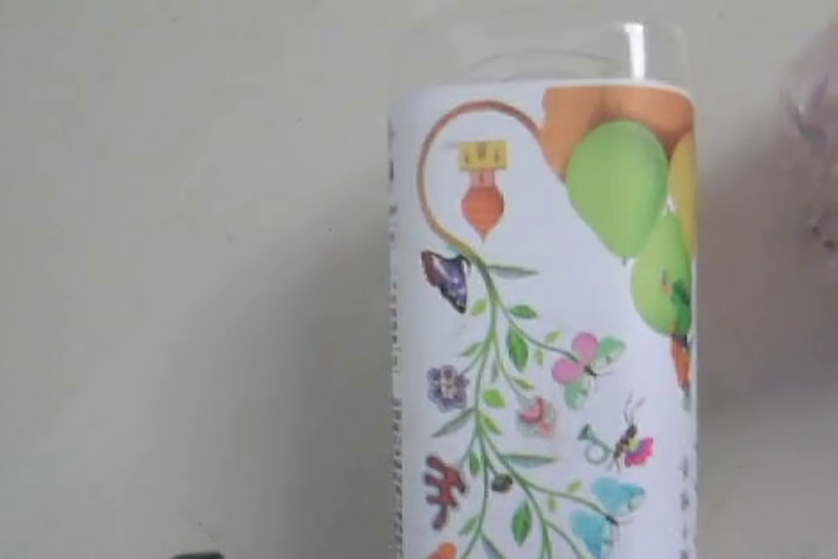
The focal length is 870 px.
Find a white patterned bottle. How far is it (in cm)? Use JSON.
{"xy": [543, 143], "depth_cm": 15.7}
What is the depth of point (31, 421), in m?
0.252
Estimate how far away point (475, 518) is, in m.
0.163
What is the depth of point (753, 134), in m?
0.212
